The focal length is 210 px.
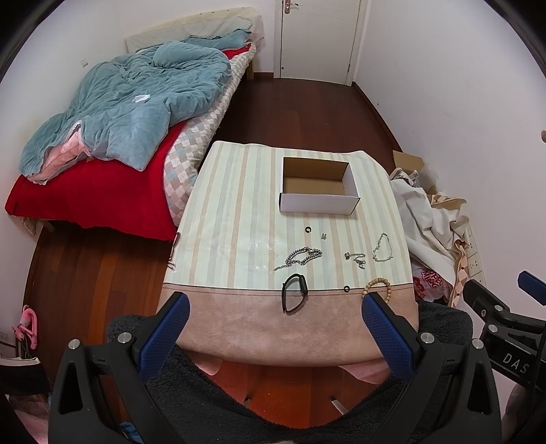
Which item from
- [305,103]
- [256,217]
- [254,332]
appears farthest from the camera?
[305,103]

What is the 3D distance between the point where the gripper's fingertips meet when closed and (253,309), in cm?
28.3

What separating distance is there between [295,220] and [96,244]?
1179 mm

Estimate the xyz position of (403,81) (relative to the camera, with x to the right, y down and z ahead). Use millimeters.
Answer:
(943, -1096, 1009)

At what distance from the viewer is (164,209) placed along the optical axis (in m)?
0.594

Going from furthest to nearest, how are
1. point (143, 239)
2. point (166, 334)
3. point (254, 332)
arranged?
point (143, 239), point (254, 332), point (166, 334)

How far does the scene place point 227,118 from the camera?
146.0cm

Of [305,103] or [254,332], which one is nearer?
[254,332]

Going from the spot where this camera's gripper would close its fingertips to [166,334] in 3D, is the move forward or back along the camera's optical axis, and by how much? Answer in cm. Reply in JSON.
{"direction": "back", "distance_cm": 5.2}

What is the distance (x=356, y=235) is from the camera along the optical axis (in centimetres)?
47.2

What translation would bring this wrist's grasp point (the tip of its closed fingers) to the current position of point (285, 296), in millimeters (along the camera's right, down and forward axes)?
(21, 93, 268)

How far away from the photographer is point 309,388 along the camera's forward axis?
25.09 inches

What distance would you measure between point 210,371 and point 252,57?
82.47 inches

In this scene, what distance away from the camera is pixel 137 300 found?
0.780 meters

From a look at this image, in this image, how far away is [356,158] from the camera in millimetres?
610

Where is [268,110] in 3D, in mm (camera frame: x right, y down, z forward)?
(-56, -1013, 1538)

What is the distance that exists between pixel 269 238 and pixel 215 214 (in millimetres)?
146

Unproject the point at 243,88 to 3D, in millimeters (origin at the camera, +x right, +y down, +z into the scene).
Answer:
(-322, -1494, 1797)

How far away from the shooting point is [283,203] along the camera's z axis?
47.2 centimetres

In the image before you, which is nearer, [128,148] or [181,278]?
[181,278]

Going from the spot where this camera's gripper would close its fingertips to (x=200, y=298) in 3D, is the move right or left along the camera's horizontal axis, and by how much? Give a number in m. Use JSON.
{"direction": "left", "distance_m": 0.149}

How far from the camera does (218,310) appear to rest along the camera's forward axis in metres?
0.381

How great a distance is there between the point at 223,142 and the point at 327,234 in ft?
1.468

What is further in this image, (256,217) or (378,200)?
(378,200)

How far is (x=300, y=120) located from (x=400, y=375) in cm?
169.0

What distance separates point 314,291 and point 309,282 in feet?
0.067

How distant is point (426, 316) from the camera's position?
16.25 inches
